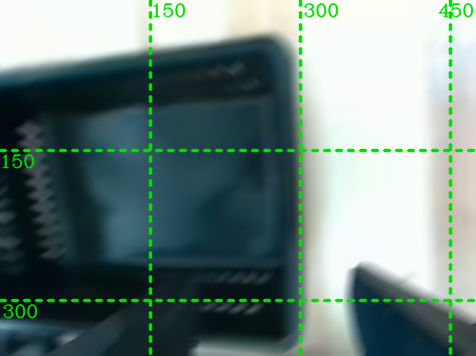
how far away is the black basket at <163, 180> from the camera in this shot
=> 209 millimeters.
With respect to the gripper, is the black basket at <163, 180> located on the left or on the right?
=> That's left.
